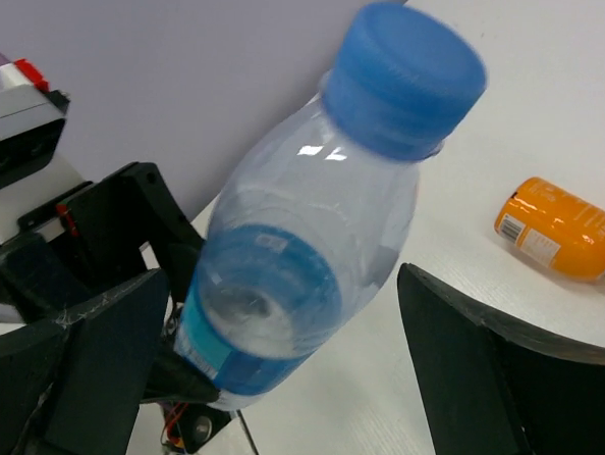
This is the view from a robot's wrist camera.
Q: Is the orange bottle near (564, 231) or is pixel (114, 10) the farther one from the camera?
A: pixel (114, 10)
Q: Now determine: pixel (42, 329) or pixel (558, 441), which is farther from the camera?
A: pixel (42, 329)
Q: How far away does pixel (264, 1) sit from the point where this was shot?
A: approx. 23.3 in
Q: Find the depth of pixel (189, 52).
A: approx. 23.1 in
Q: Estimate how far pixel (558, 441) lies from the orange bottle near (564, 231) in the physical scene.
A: approx. 12.5 in
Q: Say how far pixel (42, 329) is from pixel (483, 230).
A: approx. 16.4 in
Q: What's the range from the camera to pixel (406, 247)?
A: approx. 18.2 in
